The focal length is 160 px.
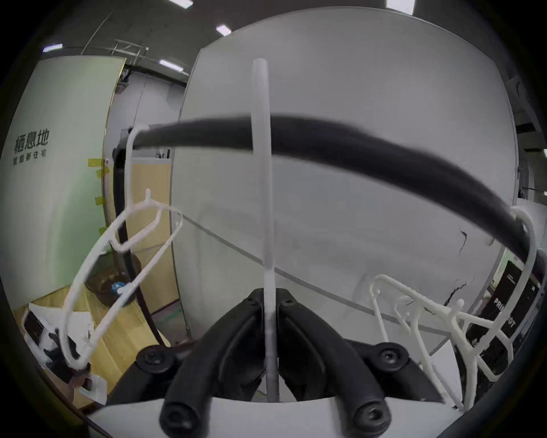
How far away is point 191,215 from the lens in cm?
54.7

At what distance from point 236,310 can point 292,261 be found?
31.5 centimetres

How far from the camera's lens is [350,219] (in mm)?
301

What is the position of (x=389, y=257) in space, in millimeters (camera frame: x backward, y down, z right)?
(-271, 78, 236)

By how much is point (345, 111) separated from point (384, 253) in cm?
29.6

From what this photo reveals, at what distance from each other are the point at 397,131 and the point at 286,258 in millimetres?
372

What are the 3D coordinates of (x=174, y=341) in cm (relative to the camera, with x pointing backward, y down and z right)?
(-94.6, 103.4, -84.3)

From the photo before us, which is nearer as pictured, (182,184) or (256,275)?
(256,275)

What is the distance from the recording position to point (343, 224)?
31.0 cm

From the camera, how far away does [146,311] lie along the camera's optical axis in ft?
1.15

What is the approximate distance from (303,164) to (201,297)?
70.8 cm

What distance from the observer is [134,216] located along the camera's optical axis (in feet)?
2.92

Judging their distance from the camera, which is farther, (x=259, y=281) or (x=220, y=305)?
(x=220, y=305)

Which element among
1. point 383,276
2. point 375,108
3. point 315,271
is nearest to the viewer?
point 375,108

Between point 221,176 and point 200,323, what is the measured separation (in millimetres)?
851

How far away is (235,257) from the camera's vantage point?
1.552 feet

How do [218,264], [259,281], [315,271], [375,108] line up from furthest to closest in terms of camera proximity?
[218,264] > [259,281] > [315,271] > [375,108]

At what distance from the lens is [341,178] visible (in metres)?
0.29

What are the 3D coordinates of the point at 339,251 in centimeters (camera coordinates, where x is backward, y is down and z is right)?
(-32.2, 6.8, 14.0)

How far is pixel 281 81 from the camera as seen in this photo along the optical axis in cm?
30.0

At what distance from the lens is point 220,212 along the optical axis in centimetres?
46.6

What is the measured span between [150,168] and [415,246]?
4.710ft

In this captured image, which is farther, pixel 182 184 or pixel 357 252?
pixel 182 184
